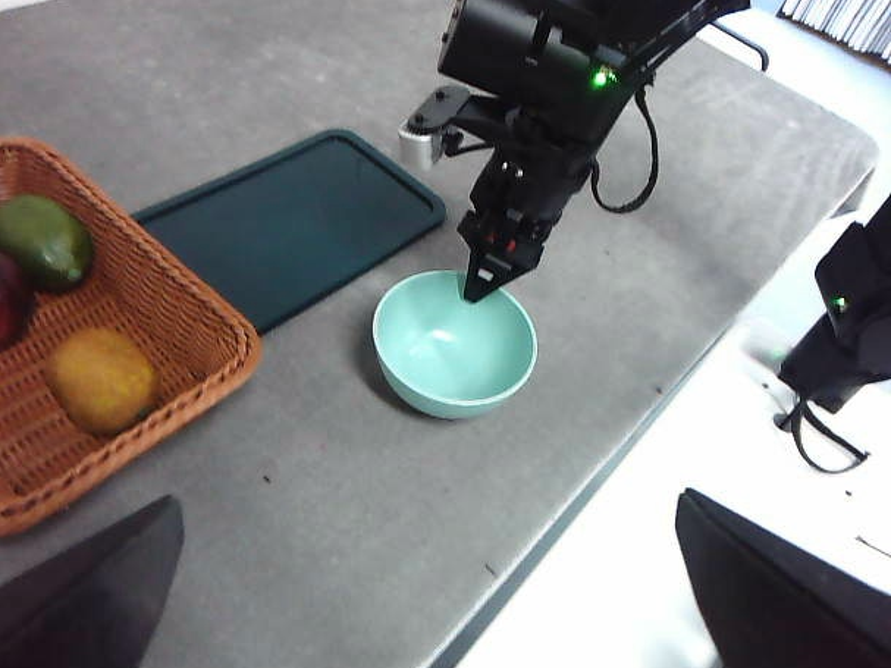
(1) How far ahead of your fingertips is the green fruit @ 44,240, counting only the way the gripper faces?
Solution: 352 millimeters
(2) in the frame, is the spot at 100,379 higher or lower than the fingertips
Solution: higher
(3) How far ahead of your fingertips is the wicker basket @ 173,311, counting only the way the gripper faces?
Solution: 338 millimeters
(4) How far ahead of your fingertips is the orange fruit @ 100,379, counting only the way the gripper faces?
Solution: 269 millimeters
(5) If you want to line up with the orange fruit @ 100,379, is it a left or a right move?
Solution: left
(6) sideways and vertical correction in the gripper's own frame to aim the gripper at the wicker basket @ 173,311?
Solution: 180 millimeters left / 66 millimeters down
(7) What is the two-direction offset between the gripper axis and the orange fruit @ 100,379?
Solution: 202 millimeters left / 88 millimeters down
